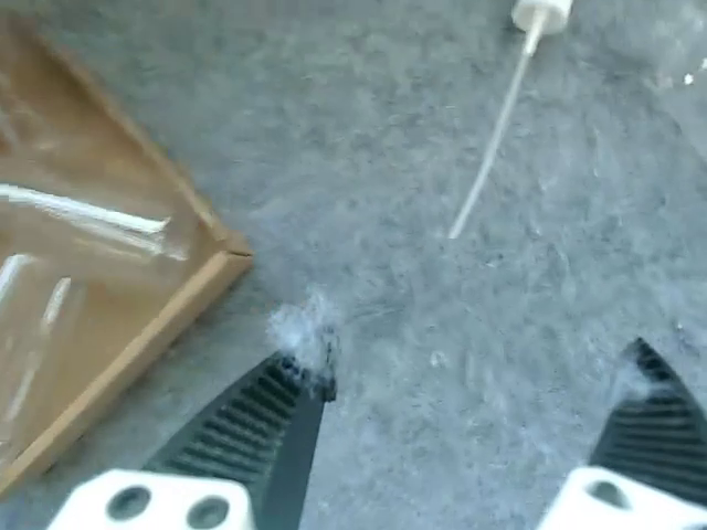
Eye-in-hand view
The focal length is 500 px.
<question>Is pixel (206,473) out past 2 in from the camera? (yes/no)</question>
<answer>yes</answer>
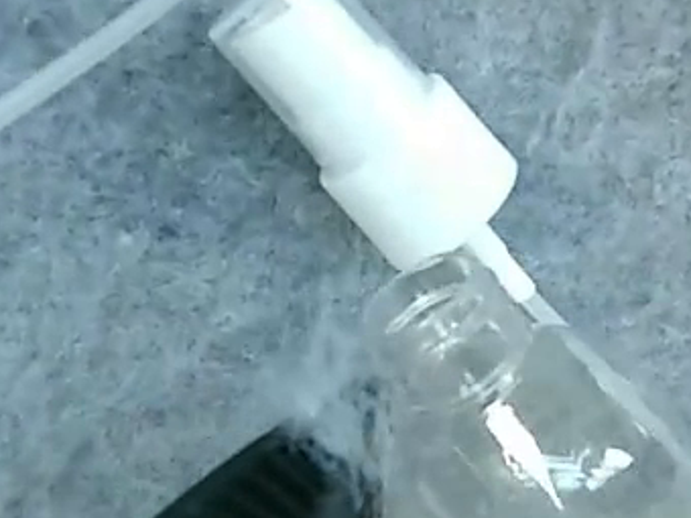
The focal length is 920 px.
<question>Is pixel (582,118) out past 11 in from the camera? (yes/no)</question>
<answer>no</answer>
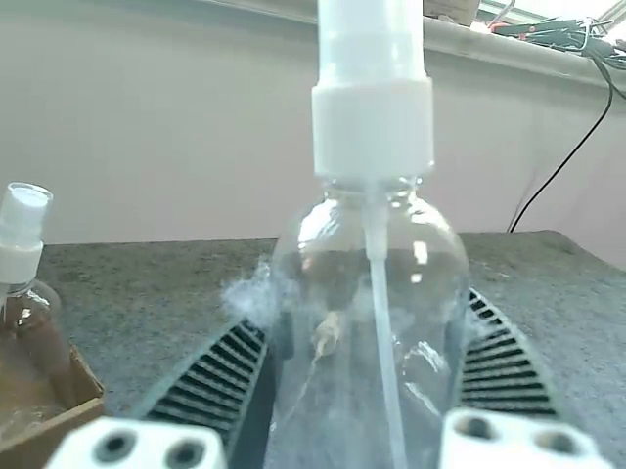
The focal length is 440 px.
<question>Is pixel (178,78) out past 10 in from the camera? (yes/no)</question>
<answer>yes</answer>
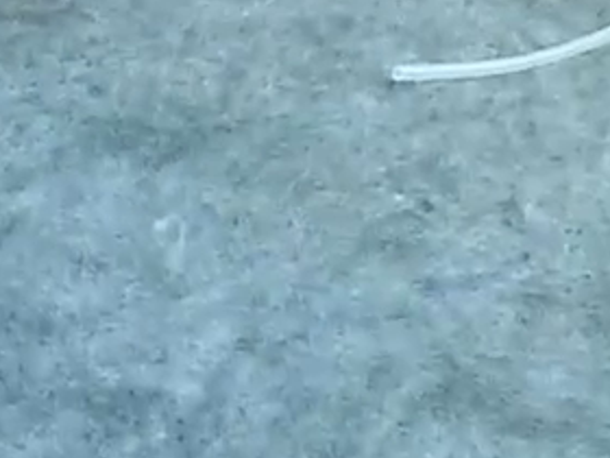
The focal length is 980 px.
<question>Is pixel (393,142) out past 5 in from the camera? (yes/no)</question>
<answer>yes</answer>
